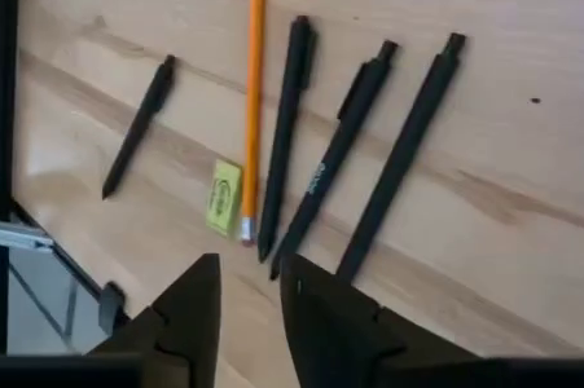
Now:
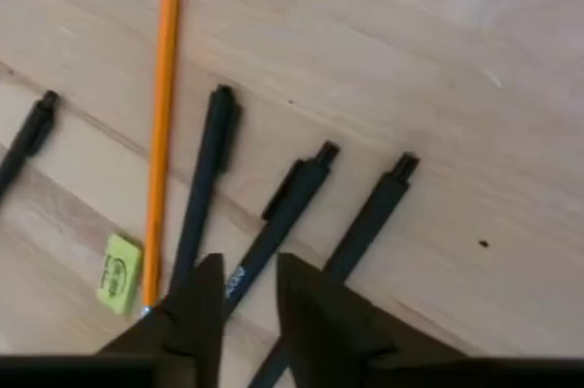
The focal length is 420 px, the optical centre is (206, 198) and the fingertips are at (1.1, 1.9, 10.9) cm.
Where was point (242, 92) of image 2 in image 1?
[317, 20]
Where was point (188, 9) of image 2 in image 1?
out of view
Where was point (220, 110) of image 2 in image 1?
[299, 37]
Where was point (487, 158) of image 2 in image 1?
[529, 22]
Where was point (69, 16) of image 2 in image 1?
out of view
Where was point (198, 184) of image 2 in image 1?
[284, 103]
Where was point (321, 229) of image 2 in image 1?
[388, 120]
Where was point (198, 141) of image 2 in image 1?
[283, 68]
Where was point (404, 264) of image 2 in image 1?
[463, 136]
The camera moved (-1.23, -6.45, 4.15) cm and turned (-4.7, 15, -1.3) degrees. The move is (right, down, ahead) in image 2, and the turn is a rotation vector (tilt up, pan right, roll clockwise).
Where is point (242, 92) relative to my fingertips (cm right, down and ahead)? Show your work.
Same point in image 1: (317, 20)
Lens distortion: small
Without the rotation = (317, 20) rotated by (4.7, -15, 1.3) degrees = (211, -14)
Disparity in y = -14 − 92 = -106 px
Pixels from centre = -14 − 198 = -212 px
Depth = (focal length × move down − pixels from centre × move ahead) ÷ disparity = (420 × (-6.45) − (-212) × 4.15) ÷ (-106) = (-2709 − (-879.8)) ÷ (-106) = -1829.2 ÷ (-106) = 17.3 cm
Right of the camera = (x − centre x) × depth ÷ focal length = (242 − 206) × 17.3 ÷ 420 = 1.5 cm
Down from the camera = (y − centre y) × depth ÷ focal length = (92 − 198) × 17.3 ÷ 420 = -4.4 cm
Offset = (right, down, depth) − fingertips = (1.5, -4.4, 17.3) − (1.1, 1.9, 10.9) = (0.4, -6.3, 6.4) cm
If I closed now, would that point be between the fingertips? no
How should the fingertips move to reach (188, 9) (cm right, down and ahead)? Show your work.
Same point in image 1: out of view, so can't triangulate
Depth ≈ 17.4 cm
Right of the camera = (x − centre x) × depth ÷ focal length = (188 − 206) × 17.4 ÷ 420 = -0.7 cm
Down from the camera = (y − centre y) × depth ÷ focal length = (9 − 198) × 17.4 ÷ 420 = -7.8 cm
Offset = (right, down, depth) − fingertips = (-0.7, -7.8, 17.4) − (1.1, 1.9, 10.9) = (-1.8, -9.7, 6.5) cm
If I closed now, would that point be between the fingertips? no
